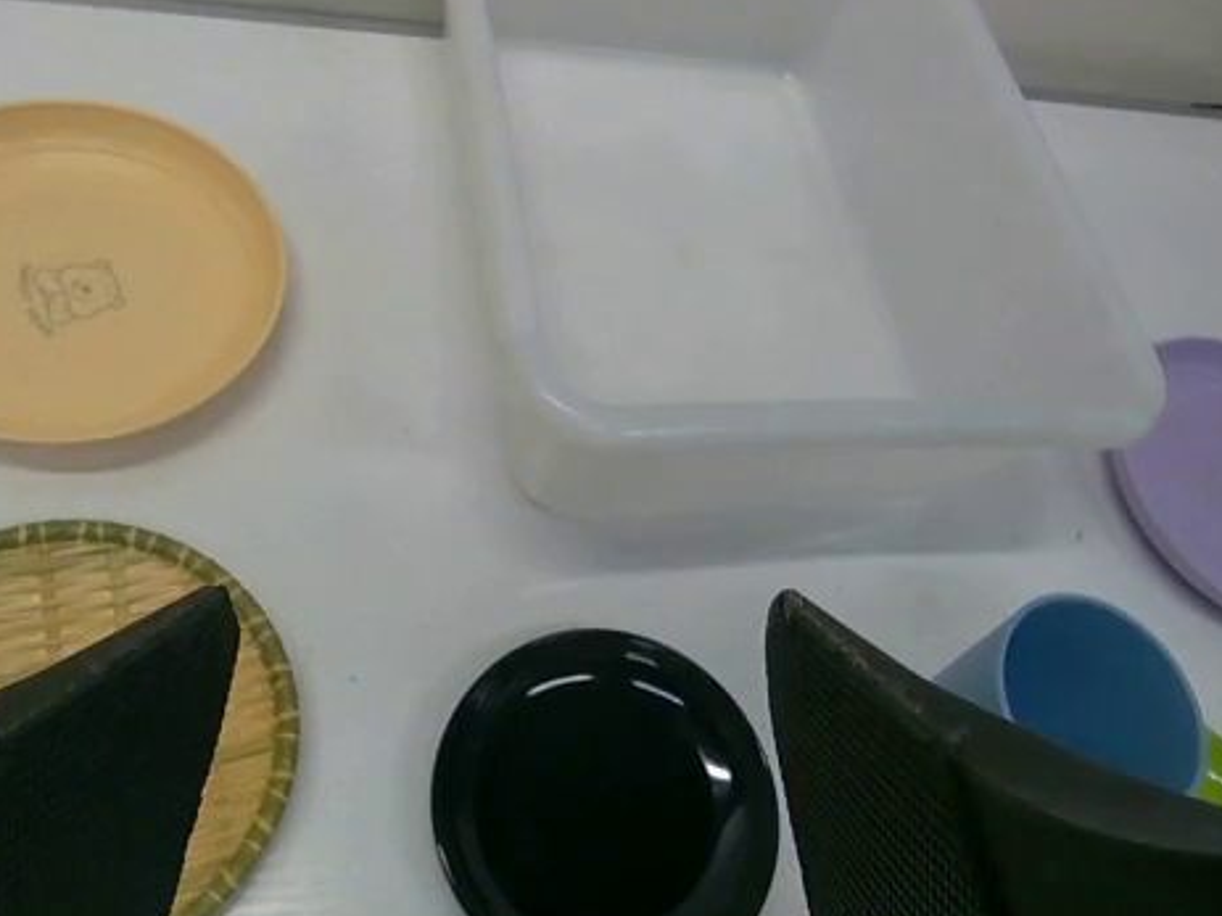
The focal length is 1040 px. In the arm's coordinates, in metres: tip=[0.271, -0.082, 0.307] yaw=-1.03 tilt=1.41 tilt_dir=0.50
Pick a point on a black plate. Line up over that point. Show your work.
Black plate: at (608, 806)
Where the gripper would land: (330, 907)
Error right in the picture ≈ 0.111 m
Error up in the picture ≈ 0.044 m
Picture right, in the arm's axes = (cos(yaw), sin(yaw)) = (cos(-1.03), sin(-1.03)) = (0.515, -0.857)
Picture up, in the arm's axes = (-sin(yaw), cos(yaw)) = (0.857, 0.515)
Move = error right × picture right + error up × picture up = 0.111 × (0.515, -0.857) + 0.044 × (0.857, 0.515) = (0.095, -0.072) m
New position = tip + move = (0.271, -0.082) + (0.095, -0.072) = (0.366, -0.154) m
Distance to move = √(0.095² + (-0.072)²) = 0.119 m
Already lined up (within 0.02 m)? 0.119 ≥ 0.02, so no
